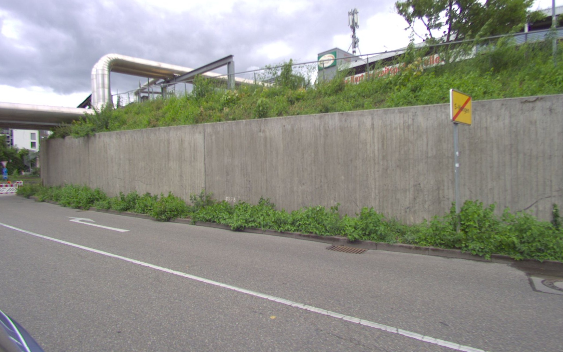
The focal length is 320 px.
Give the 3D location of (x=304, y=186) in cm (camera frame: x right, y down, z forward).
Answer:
(66, 30, 948)

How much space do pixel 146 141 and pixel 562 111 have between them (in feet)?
44.8

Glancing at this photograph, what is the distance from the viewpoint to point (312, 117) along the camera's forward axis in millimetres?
9250

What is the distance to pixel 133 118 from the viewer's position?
18.4m

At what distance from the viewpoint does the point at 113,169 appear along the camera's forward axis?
1600cm

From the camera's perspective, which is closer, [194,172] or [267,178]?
[267,178]

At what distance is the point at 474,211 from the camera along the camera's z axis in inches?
248

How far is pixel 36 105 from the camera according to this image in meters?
20.2

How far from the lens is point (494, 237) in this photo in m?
6.05

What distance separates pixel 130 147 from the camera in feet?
49.0

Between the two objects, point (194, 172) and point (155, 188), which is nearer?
point (194, 172)

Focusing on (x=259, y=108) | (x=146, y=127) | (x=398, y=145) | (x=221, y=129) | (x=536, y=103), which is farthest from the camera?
(x=146, y=127)

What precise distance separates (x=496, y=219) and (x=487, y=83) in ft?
11.9

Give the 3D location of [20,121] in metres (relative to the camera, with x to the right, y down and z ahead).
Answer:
(-17.12, -3.49, 20.89)

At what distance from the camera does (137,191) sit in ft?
45.3

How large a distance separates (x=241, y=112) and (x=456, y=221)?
296 inches

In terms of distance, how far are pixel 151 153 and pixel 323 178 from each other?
827 centimetres

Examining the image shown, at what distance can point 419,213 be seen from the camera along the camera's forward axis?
7709 mm

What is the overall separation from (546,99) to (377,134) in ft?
10.9

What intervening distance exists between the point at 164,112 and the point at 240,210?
29.6 feet

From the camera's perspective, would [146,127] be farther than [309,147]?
Yes

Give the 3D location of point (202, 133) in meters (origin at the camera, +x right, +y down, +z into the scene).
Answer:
(-2.89, -1.52, 11.83)

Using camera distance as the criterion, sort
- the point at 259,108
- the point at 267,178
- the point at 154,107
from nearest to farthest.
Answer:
the point at 267,178
the point at 259,108
the point at 154,107
